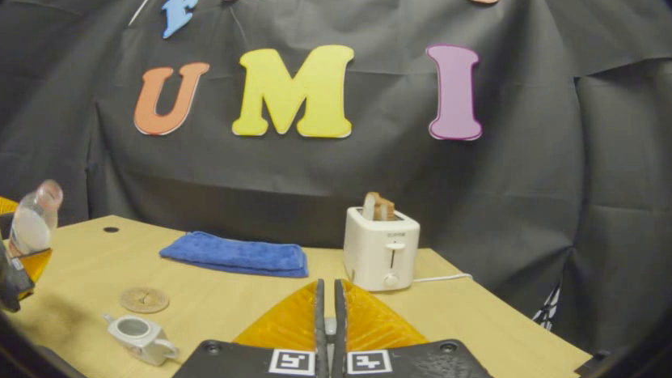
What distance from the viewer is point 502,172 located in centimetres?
57.2

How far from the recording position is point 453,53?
55.2cm

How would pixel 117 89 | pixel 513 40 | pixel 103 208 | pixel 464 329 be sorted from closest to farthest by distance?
pixel 464 329, pixel 513 40, pixel 117 89, pixel 103 208

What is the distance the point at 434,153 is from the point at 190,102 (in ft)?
2.425

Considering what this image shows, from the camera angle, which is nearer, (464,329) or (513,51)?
(464,329)

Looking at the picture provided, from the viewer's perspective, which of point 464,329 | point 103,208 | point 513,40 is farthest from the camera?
point 103,208

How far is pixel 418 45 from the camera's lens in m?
0.585

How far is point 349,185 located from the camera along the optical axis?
661 mm

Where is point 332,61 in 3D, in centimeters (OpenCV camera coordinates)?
(-0.5, -38.5, 63.6)

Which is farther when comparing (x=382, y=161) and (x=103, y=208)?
(x=103, y=208)

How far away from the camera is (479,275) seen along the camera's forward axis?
2.031 feet

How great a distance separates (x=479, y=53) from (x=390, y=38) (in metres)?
0.243

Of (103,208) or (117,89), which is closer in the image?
(117,89)

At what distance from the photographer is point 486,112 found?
0.557 meters

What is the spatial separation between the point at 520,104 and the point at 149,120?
1.123 metres

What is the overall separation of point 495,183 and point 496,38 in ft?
1.441

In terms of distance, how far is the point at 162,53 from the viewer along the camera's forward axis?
73.0 cm

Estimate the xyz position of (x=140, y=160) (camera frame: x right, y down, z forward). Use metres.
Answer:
(-0.661, -0.107, 0.721)

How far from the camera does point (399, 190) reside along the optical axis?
655mm

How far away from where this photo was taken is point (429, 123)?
0.601 meters

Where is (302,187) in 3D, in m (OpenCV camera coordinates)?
(-0.085, -0.006, 0.673)

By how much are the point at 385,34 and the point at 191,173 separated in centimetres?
71.5

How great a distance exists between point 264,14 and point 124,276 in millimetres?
907
